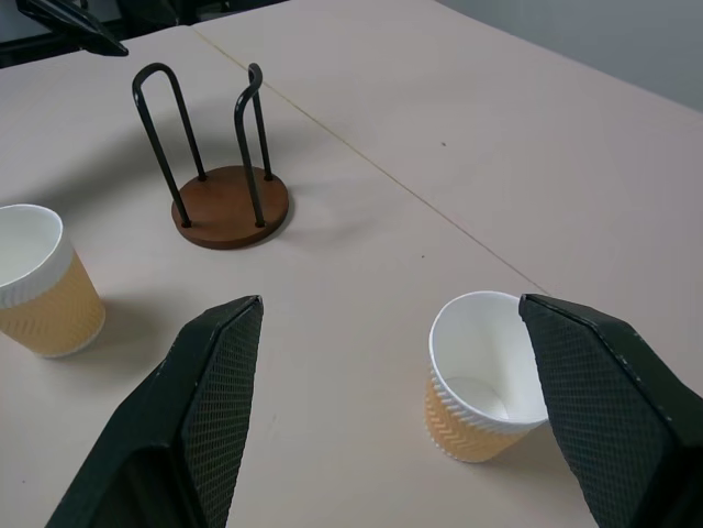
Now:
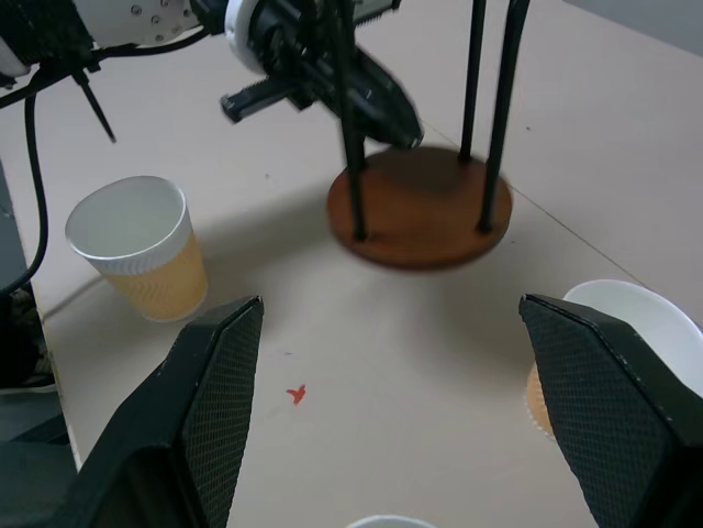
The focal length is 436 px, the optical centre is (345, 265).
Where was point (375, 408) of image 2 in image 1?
[272, 434]
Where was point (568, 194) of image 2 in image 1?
[480, 206]
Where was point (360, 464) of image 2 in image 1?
[254, 495]
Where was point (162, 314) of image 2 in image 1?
[51, 348]
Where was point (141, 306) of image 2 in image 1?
[25, 341]
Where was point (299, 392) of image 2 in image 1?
hidden
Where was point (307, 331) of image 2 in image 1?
hidden
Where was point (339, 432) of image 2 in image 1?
hidden
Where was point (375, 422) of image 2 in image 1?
[271, 449]
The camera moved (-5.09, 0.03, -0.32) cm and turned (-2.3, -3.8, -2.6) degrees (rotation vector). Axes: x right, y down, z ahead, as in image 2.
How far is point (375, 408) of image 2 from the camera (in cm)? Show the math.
Match in image 1: (272, 434)
Lens distortion: small
Without the rotation = (272, 434) rotated by (2.3, 3.8, 2.6) degrees = (295, 410)
Disparity in x = 295 - 375 = -80 px
Pixels from centre = 295 - 345 = -50 px
Depth = (focal length × move right - pixels from centre × move ahead) / disparity = (436 × (-5.09) - (-50) × (-0.32)) / (-80) = (-2219.24 - 16) / (-80) = -2235.24 / (-80) = 27.9 cm
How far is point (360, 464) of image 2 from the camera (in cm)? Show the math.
Match in image 1: (254, 495)
Lens distortion: small
Without the rotation = (254, 495) rotated by (2.3, 3.8, 2.6) degrees = (276, 467)
Disparity in x = 276 - 360 = -84 px
Pixels from centre = 276 - 345 = -69 px
Depth = (focal length × move right - pixels from centre × move ahead) / disparity = (436 × (-5.09) - (-69) × (-0.32)) / (-84) = (-2219.24 - 22.08) / (-84) = -2241.32 / (-84) = 26.7 cm
